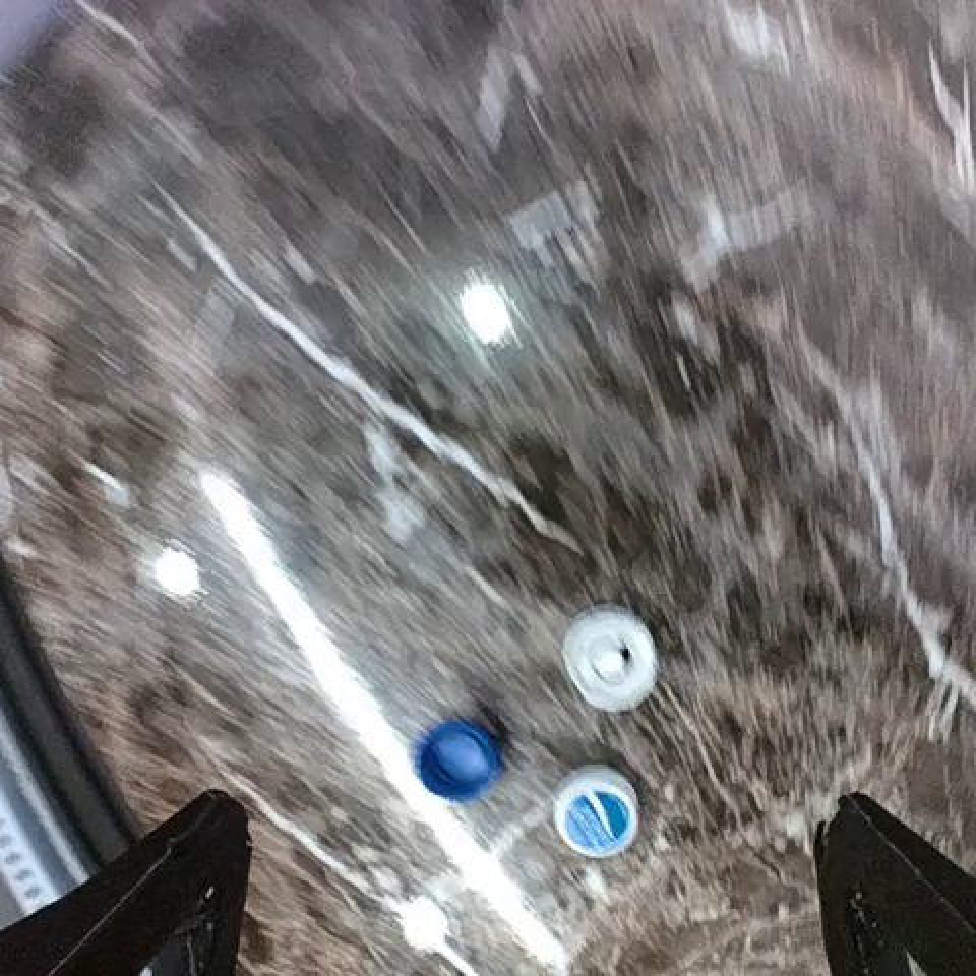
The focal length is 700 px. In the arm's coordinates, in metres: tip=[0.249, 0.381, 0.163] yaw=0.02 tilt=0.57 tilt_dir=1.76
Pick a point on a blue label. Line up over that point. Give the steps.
Blue label: at (596, 814)
Spot straight below the gripper: (582, 686)
Error right in the image ≈ 0.005 m
Error up in the image ≈ -0.053 m
Image right, in the arm's axes = (cos(yaw), sin(yaw)) = (cos(0.02), sin(0.02)) = (1.000, 0.020)
Image up, in the arm's axes = (-sin(yaw), cos(yaw)) = (-0.020, 1.000)
Move = error right · image right + error up · image up = 0.005 · (1.000, 0.020) + (-0.053) · (-0.020, 1.000) = (0.006, -0.053) m
Goal = tip + move = (0.249, 0.381) + (0.006, -0.053) = (0.255, 0.328) m
Distance to move = √(0.006² + (-0.053)²) = 0.053 m
Lined up already (within 0.02 m)? 0.053 ≥ 0.02, so no
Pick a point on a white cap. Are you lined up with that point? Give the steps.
White cap: at (608, 651)
Spot straight below the gripper: (582, 686)
Error right in the image ≈ 0.009 m
Error up in the image ≈ 0.013 m
Image right, in the arm's axes = (cos(yaw), sin(yaw)) = (cos(0.02), sin(0.02)) = (1.000, 0.020)
Image up, in the arm's axes = (-sin(yaw), cos(yaw)) = (-0.020, 1.000)
Move = error right · image right + error up · image up = 0.009 · (1.000, 0.020) + 0.013 · (-0.020, 1.000) = (0.009, 0.013) m
Goal = tip + move = (0.249, 0.381) + (0.009, 0.013) = (0.258, 0.394) m
Distance to move = √(0.009² + 0.013²) = 0.016 m
Lined up (within 0.02 m)? 0.016 < 0.02, so yes
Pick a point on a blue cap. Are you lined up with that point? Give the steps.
Blue cap: at (460, 763)
Spot straight below the gripper: (582, 686)
Error right in the image ≈ -0.047 m
Error up in the image ≈ -0.033 m
Image right, in the arm's axes = (cos(yaw), sin(yaw)) = (cos(0.02), sin(0.02)) = (1.000, 0.020)
Image up, in the arm's axes = (-sin(yaw), cos(yaw)) = (-0.020, 1.000)
Move = error right · image right + error up · image up = -0.047 · (1.000, 0.020) + (-0.033) · (-0.020, 1.000) = (-0.046, -0.034) m
Goal = tip + move = (0.249, 0.381) + (-0.046, -0.034) = (0.203, 0.347) m
Distance to move = √((-0.046)² + (-0.034)²) = 0.057 m
Lined up (within 0.02 m)? 0.057 ≥ 0.02, so no
